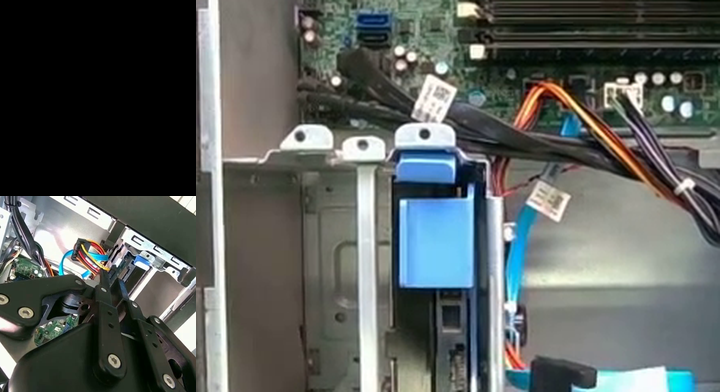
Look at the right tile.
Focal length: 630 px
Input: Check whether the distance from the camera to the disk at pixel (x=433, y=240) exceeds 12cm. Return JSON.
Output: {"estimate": true}
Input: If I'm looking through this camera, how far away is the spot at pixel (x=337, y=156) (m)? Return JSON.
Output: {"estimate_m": 0.196}
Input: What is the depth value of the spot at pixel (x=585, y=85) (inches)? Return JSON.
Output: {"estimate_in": 11.5}
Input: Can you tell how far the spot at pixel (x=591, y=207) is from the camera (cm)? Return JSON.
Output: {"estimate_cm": 33.8}
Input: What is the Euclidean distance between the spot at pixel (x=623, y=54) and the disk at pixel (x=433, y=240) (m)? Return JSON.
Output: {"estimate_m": 0.166}
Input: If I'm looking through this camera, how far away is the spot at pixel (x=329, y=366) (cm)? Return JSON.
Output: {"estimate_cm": 33.9}
